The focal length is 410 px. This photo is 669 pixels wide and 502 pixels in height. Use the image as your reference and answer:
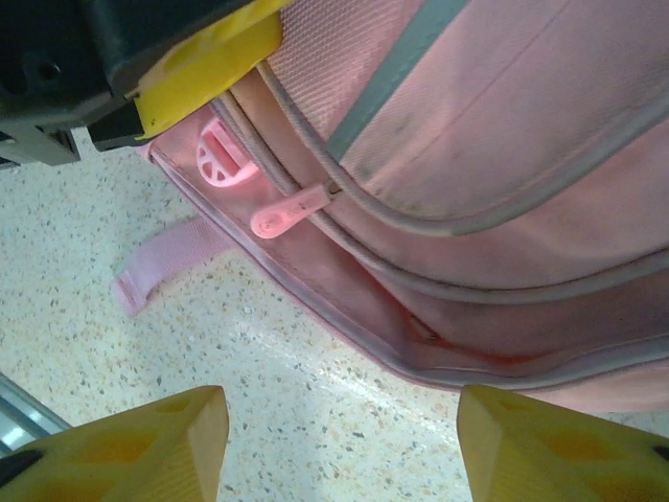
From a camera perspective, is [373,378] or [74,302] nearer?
[373,378]

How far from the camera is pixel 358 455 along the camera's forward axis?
0.658ft

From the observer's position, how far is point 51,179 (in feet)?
0.898

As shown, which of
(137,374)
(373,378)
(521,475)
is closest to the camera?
(521,475)

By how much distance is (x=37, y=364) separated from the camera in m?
0.279

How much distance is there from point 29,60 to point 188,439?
0.069m

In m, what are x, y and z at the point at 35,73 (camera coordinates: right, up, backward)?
(-0.049, 0.029, -0.066)

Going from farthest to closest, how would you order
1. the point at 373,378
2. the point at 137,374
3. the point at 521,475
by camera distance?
1. the point at 137,374
2. the point at 373,378
3. the point at 521,475

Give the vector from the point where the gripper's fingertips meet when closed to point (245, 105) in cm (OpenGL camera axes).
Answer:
(-3.5, 9.1, -5.9)

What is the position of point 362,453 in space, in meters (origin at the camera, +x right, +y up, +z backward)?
(0.013, -0.097, -0.200)

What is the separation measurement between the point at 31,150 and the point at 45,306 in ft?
0.808

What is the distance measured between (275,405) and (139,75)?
0.183 m

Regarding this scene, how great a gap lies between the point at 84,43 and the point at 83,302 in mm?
241

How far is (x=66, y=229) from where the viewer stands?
0.883 feet

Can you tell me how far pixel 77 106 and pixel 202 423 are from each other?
0.060 m

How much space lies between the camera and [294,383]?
0.213 metres

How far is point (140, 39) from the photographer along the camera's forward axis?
0.066 m

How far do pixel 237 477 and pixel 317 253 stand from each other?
5.74 inches

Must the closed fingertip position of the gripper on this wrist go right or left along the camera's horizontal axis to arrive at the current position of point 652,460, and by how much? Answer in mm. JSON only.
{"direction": "right", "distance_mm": 45}

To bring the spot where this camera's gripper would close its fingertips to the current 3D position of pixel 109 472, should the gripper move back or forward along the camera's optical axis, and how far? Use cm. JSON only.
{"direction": "back", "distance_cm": 3.4}

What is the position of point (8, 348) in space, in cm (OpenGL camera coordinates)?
(-23.3, -6.7, -28.9)

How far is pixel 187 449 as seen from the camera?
7.1cm

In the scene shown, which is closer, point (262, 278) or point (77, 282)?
point (262, 278)

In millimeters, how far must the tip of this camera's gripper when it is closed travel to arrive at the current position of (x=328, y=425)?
124

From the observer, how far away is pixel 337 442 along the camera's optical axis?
8.05 inches

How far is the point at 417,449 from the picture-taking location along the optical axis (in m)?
0.191

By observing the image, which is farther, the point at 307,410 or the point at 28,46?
the point at 307,410
